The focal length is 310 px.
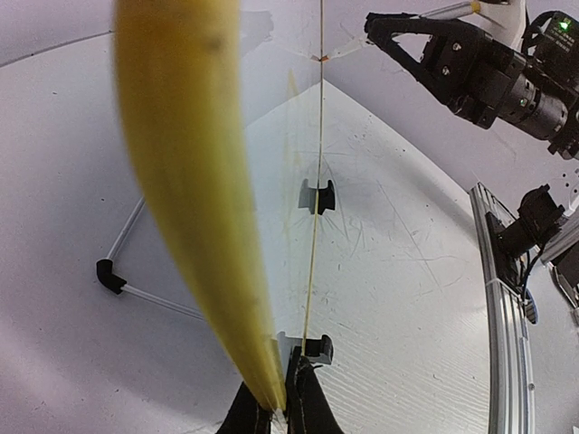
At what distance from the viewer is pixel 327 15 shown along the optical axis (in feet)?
1.812

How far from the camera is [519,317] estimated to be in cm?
37.6

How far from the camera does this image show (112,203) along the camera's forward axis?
0.215 meters

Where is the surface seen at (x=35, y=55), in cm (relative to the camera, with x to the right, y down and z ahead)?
(-30.9, -19.6, 26.6)

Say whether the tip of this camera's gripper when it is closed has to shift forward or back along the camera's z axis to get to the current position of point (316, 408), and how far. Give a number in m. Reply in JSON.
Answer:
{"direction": "back", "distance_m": 0.029}

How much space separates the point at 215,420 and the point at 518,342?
0.433m

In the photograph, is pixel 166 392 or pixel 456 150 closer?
pixel 166 392

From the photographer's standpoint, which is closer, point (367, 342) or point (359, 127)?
point (367, 342)

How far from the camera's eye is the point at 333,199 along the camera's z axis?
33.0 centimetres

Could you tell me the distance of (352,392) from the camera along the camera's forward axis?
8.11 inches

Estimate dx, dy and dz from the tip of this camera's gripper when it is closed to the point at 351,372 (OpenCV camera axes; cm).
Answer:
(5.5, 7.6, 12.4)

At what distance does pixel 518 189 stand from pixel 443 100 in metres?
0.588

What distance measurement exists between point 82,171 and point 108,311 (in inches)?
4.79

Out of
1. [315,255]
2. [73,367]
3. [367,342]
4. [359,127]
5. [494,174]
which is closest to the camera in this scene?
[73,367]

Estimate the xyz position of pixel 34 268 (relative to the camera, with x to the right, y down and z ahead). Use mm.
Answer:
(-163, 37, 156)

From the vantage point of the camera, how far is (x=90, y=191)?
210 millimetres

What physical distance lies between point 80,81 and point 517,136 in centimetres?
78.4

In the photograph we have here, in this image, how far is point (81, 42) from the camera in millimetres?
322

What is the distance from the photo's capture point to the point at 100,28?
387mm

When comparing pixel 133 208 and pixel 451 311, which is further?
pixel 451 311

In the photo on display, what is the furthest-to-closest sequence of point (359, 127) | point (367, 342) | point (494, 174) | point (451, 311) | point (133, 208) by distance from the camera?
point (494, 174) > point (359, 127) > point (451, 311) > point (367, 342) > point (133, 208)

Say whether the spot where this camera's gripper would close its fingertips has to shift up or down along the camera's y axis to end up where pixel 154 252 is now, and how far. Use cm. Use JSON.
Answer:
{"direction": "up", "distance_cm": 2.2}

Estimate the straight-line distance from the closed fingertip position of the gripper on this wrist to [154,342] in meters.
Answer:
0.115

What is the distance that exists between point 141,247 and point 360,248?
0.702 ft

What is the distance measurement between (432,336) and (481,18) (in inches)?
11.89

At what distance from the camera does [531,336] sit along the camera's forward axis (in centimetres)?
36.1

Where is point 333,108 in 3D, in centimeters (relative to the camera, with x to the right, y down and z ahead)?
(9.0, -17.8, 51.1)
